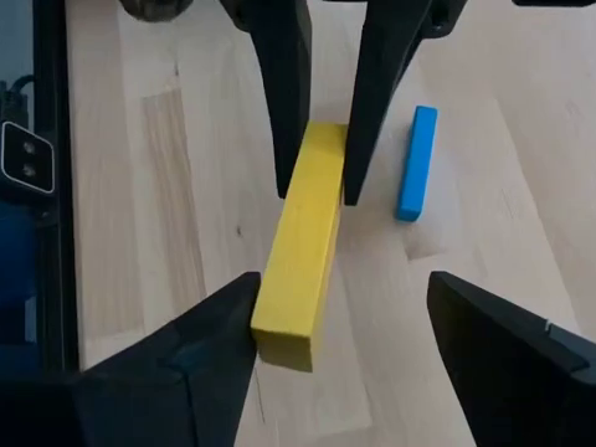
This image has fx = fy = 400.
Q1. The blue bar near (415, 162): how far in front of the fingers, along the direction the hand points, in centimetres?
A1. 17

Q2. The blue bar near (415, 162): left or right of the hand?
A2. right

